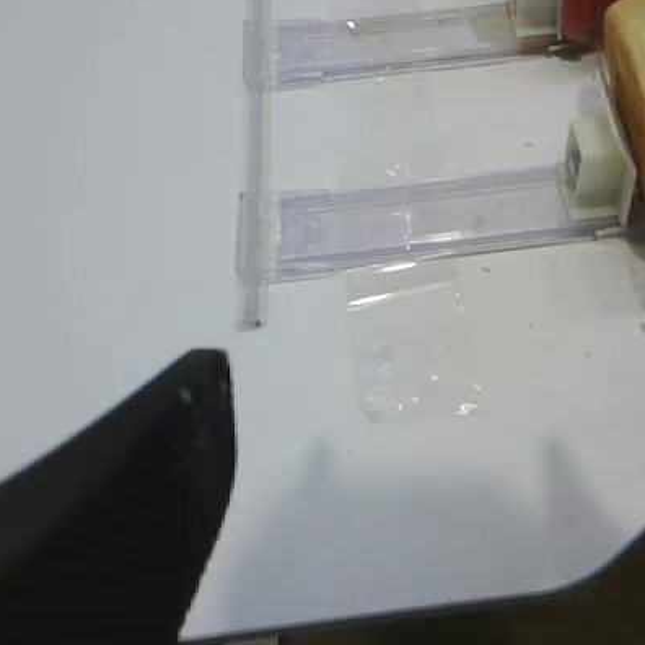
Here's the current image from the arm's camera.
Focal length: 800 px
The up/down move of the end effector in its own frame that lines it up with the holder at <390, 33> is 0.022 m up.
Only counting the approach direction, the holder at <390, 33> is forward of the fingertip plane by 0.225 m.
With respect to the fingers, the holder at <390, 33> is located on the left.
